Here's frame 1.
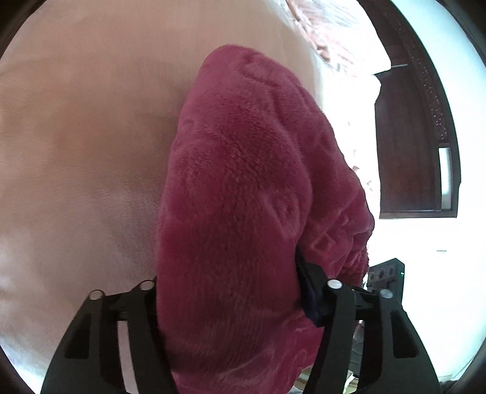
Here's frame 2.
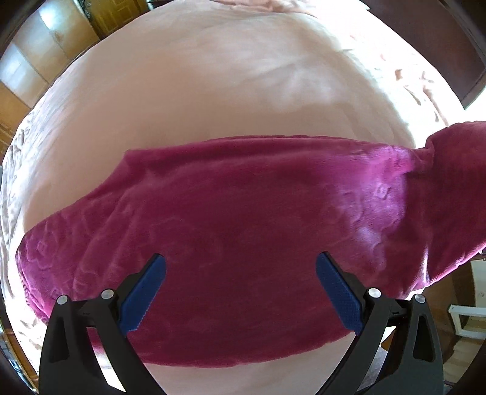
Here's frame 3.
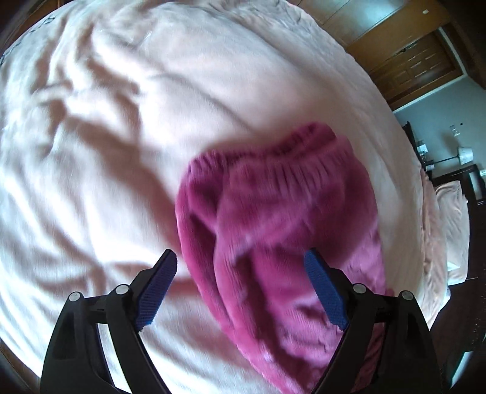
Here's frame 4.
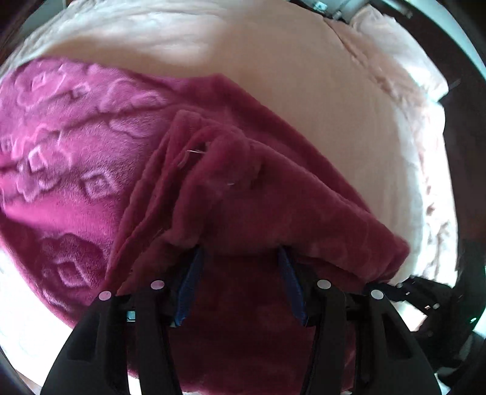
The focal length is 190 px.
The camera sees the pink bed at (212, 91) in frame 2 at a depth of 24 cm.
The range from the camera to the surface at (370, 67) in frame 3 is 136 cm.
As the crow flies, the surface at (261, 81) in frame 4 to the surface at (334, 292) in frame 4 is 24 cm.
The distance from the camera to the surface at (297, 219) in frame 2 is 17 cm.
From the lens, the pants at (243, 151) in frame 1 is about 8 cm away.
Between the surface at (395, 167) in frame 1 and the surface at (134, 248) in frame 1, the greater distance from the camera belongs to the surface at (395, 167) in frame 1.
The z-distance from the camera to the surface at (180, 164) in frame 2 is 20 cm.
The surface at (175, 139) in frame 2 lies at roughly 22 cm from the camera.
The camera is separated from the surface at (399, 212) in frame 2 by 17 cm.
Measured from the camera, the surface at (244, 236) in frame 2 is 17 cm away.
